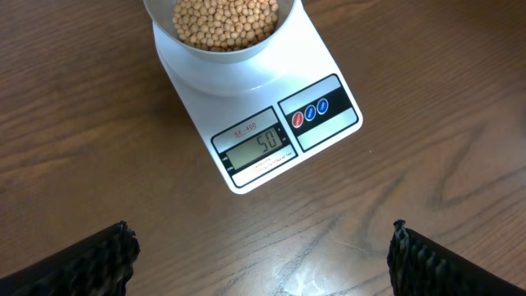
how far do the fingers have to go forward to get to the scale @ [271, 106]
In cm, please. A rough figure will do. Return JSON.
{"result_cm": 18}

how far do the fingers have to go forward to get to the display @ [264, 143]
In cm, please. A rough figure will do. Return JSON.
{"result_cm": 16}

